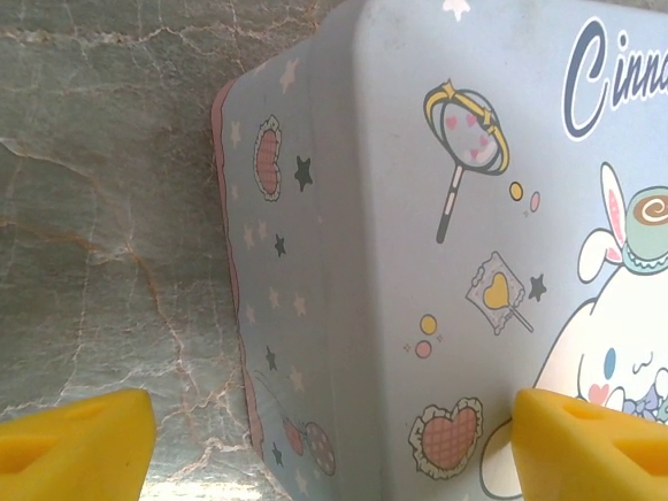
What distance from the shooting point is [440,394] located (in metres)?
0.08

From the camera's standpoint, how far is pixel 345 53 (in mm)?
65

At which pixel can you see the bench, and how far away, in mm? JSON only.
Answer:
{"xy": [76, 198], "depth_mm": 110}

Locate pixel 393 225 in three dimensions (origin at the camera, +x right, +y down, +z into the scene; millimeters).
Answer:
(9, -4, 70)

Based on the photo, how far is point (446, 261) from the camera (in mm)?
77

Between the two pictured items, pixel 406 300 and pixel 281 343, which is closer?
pixel 406 300

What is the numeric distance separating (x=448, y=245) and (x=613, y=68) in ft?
0.19

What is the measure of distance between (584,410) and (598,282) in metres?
0.04

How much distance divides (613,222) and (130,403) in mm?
109

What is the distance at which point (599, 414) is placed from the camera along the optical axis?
0.260ft

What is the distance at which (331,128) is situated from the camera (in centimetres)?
7.2

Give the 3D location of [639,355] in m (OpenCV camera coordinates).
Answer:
(0.081, 0.028, 0.120)

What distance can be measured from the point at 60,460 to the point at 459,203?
7.2 centimetres

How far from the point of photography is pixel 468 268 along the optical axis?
0.262ft

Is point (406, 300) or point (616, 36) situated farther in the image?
point (616, 36)

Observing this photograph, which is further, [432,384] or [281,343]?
[281,343]

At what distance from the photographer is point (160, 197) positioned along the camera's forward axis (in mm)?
121

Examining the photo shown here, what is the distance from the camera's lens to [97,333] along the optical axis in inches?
4.58
